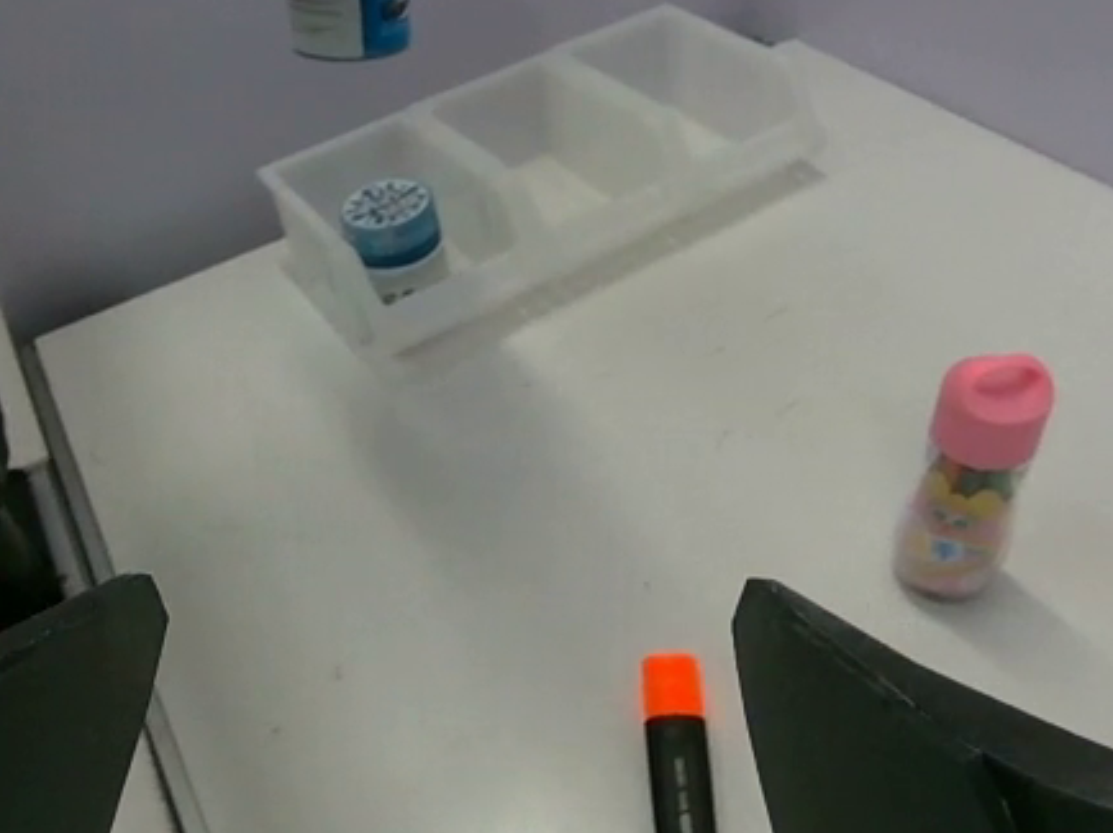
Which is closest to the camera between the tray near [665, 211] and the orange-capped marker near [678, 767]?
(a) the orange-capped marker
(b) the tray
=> a
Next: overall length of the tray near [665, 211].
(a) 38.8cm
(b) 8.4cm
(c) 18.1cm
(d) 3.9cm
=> a
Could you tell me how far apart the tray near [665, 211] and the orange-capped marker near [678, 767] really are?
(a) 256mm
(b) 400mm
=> b
